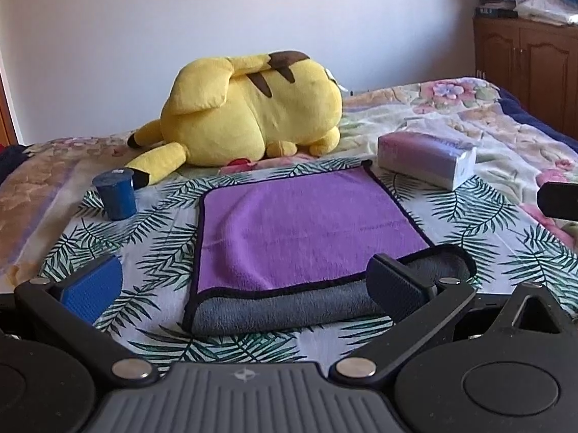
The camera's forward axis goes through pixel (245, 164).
Express the location of the tissue pack relative to the camera as a 3D vector in cm, with the axes being x right, y up, z backward.

(27.5, 1.5, -53.6)

Where in 3D space is the blue cup, relative to the camera? Use the camera axes x right, y up, z backward and give the answer in cm.

(-19.8, -3.9, -54.3)

What is the 3D position of the yellow plush toy relative to the camera, given as x, y, z in cm with axes x right, y up, z backward?

(1.3, 11.2, -75.0)

